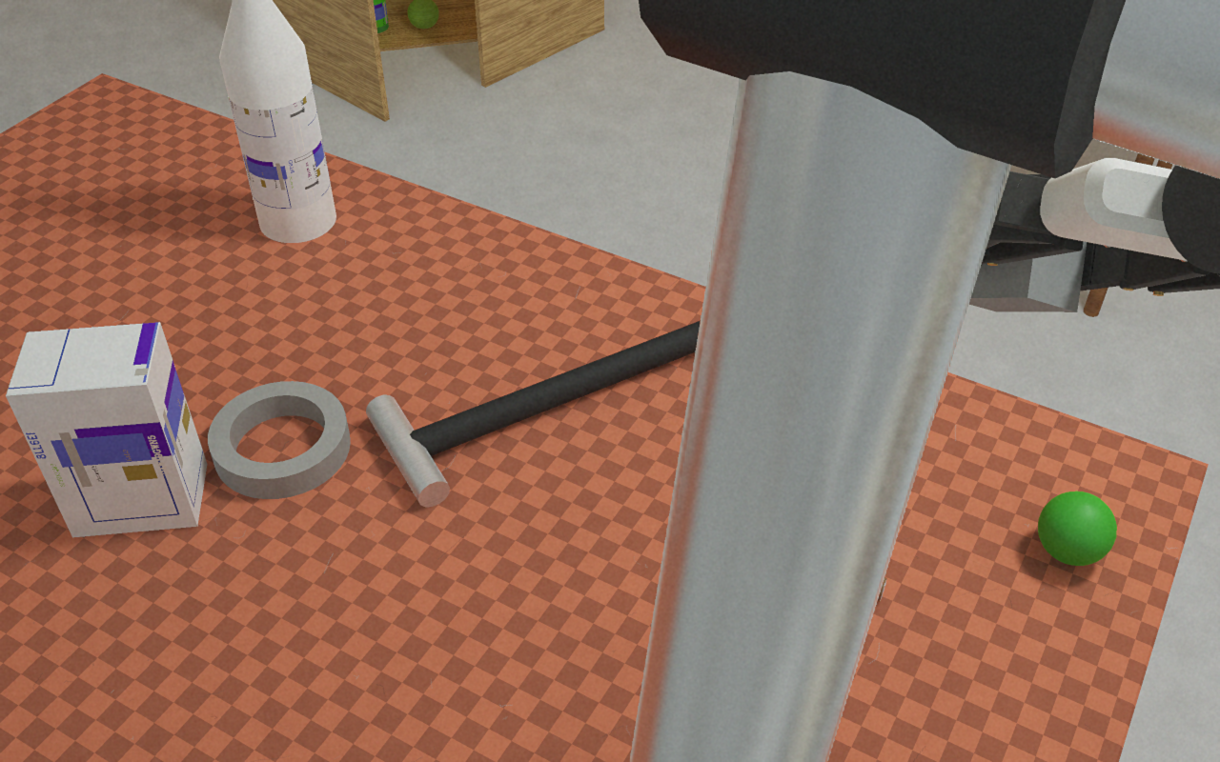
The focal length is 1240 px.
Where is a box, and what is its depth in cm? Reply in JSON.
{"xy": [110, 428], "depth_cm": 87.7}
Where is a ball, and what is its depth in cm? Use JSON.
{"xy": [1077, 528], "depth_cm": 89.8}
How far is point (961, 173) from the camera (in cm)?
29.0
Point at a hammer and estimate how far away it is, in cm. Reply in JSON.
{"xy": [510, 410], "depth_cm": 102.2}
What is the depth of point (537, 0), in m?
2.818
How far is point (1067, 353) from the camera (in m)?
2.194
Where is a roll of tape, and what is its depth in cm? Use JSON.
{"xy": [290, 471], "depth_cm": 97.0}
